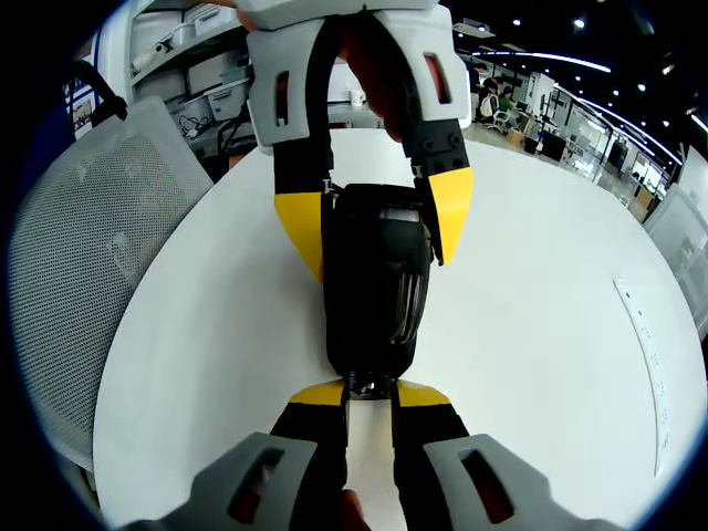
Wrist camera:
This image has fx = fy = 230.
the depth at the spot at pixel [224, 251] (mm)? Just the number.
193

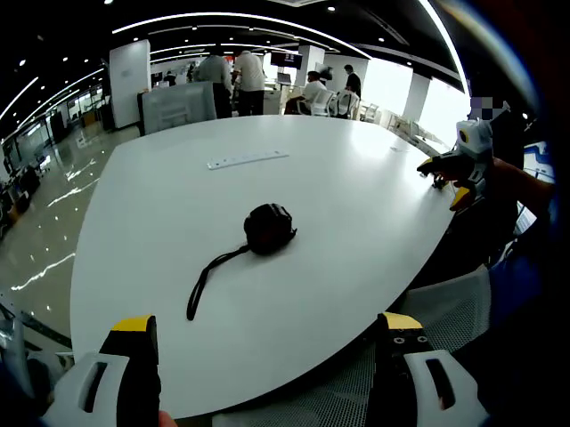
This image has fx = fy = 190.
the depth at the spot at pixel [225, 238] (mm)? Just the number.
366

